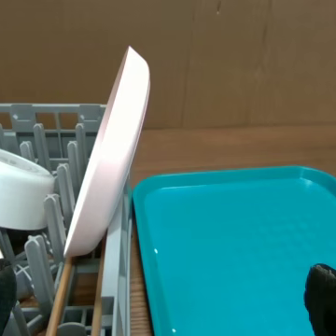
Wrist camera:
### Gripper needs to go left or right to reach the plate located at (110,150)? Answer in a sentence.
To line up with the plate located at (110,150), the gripper must shift left.

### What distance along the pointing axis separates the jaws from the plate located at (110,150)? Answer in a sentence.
For the fingertips to be even with the plate located at (110,150), the arm must advance 104 millimetres.

